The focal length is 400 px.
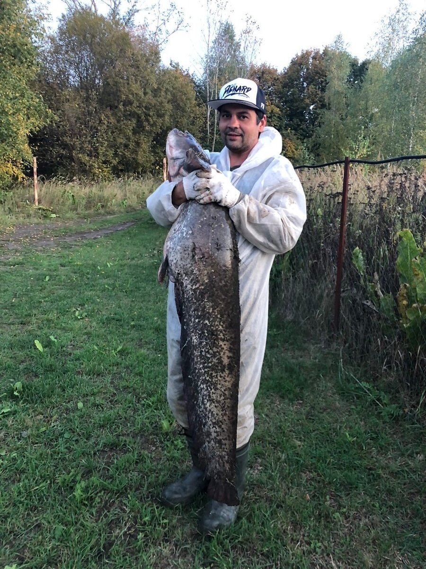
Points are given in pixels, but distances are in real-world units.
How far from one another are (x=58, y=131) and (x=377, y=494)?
75.8ft

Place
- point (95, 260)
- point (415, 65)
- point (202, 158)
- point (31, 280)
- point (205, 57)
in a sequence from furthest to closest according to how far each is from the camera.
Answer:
1. point (205, 57)
2. point (415, 65)
3. point (95, 260)
4. point (31, 280)
5. point (202, 158)

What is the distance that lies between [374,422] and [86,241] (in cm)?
961

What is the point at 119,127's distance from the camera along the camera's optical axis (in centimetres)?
2283

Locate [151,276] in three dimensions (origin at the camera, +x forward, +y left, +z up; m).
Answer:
(7.43, 1.15, 0.16)

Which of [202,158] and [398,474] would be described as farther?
[398,474]

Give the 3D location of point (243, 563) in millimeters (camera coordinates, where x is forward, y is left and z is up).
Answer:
(2037, -155, -1431)

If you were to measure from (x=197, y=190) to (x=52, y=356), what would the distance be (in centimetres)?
312

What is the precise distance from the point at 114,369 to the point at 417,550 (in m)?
2.82

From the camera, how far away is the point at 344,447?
9.52ft

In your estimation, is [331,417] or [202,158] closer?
[202,158]

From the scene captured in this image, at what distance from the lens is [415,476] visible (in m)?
2.64

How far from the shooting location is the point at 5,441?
113 inches

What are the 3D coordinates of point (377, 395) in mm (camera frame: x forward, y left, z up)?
(3494, -1448, -980)

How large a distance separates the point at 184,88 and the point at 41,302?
891 inches

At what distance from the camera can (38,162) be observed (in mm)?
22000

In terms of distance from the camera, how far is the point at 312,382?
3.80 meters

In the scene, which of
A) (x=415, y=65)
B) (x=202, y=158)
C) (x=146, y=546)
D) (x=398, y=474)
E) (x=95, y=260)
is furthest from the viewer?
(x=415, y=65)

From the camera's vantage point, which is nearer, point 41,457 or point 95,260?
point 41,457

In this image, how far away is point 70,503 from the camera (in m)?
2.35

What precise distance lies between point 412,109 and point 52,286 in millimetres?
23687

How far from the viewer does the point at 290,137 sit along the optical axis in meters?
30.0

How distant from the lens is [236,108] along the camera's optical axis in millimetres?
2072
